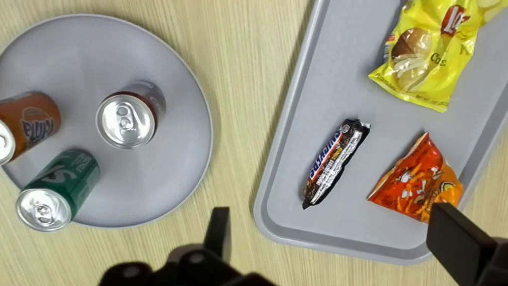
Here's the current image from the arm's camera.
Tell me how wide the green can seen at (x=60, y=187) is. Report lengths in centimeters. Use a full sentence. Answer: The green can seen at (x=60, y=187) measures 5.6cm across.
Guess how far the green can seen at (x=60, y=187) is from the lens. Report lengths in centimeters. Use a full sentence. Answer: From where the picture was taken, the green can seen at (x=60, y=187) is about 38.1cm away.
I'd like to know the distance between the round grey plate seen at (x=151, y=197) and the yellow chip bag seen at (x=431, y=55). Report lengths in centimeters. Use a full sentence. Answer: The round grey plate and the yellow chip bag seen at (x=431, y=55) are 39.1cm apart.
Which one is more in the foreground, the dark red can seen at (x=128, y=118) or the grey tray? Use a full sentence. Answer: Comparing the dark red can seen at (x=128, y=118) and the grey tray, the smaller distance from the camera belongs to the dark red can.
